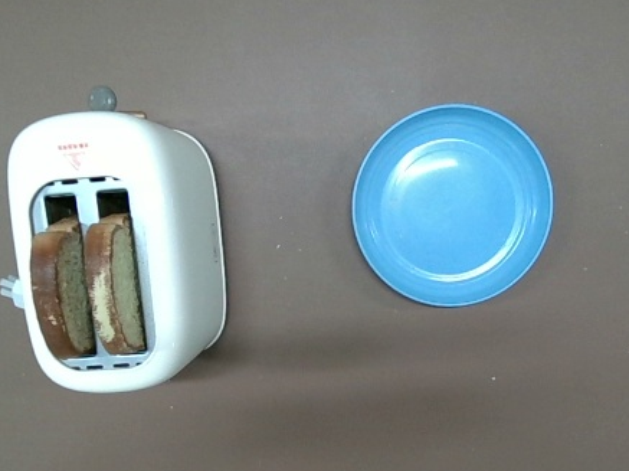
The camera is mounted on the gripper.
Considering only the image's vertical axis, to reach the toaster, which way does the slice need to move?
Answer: up
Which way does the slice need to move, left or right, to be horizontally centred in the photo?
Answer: right
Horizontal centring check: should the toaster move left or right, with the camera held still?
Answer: right
